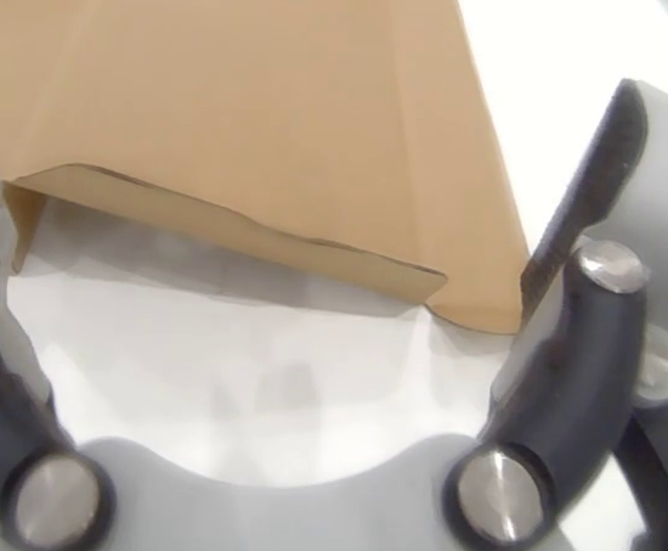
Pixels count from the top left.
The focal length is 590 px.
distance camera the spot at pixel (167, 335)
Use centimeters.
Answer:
Measured from the camera, the spot at pixel (167, 335) is 28.2 cm away.
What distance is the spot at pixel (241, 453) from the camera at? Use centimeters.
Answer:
The range from the camera to the spot at pixel (241, 453) is 26.7 cm.
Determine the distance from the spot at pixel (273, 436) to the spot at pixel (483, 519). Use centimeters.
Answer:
A string stretched from the spot at pixel (273, 436) to the spot at pixel (483, 519) would measure 22.0 cm.
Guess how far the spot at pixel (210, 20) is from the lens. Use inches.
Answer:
Seen from the camera, the spot at pixel (210, 20) lies at a depth of 12.8 in.
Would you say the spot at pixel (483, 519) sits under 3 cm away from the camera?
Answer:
no
